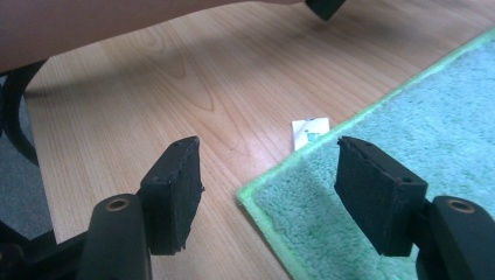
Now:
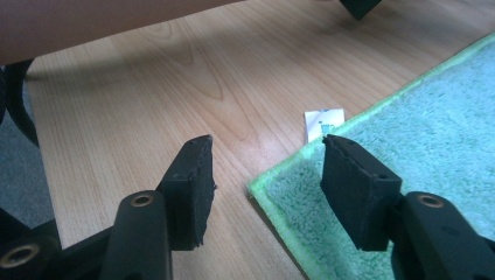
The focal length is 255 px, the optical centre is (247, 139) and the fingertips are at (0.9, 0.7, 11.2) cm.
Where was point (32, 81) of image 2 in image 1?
[30, 97]
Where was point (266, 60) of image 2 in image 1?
[255, 70]
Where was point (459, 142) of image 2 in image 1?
[437, 148]
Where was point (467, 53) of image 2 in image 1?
[446, 61]
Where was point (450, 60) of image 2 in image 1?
[429, 68]
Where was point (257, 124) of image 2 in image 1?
[246, 133]
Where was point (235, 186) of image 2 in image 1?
[225, 194]
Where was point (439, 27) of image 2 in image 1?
[410, 31]
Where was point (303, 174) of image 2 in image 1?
[290, 181]
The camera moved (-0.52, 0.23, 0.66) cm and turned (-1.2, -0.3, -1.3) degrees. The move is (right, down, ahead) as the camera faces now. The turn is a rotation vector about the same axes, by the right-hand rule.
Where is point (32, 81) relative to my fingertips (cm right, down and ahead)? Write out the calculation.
Match in image 1: (30, 97)
Lens distortion: small
Corrected for the turn = (30, 97) rotated by (1.2, 0.3, 1.3) degrees = (33, 87)
Disparity in y = 87 - 81 = 6 px, too small to triangulate
Estimated depth ~ 17.0 cm
Right of the camera ~ -14.5 cm
Down from the camera ~ -4.0 cm
From the fingertips = (right, down, depth) - fingertips = (-14.5, -4.0, 17.0) - (0.9, 0.7, 11.2) = (-15.4, -4.7, 5.8) cm
Is that point where the fingertips would close? no
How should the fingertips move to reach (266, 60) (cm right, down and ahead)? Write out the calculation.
Match in image 1: (255, 70)
Lens distortion: small
Corrected for the turn = (255, 70) rotated by (1.2, 0.3, 1.3) degrees = (258, 64)
Disparity in x = 258 - 266 = -8 px, too small to triangulate
Estimated depth ~ 16.9 cm
Right of the camera = (x - centre x) * depth / focal length = (266 - 247) * 16.9 / 255 = 1.3 cm
Down from the camera = (y - centre y) * depth / focal length = (60 - 139) * 16.9 / 255 = -5.2 cm
From the fingertips = (right, down, depth) - fingertips = (1.3, -5.2, 16.9) - (0.9, 0.7, 11.2) = (0.4, -5.9, 5.7) cm
Is that point where the fingertips would close? no
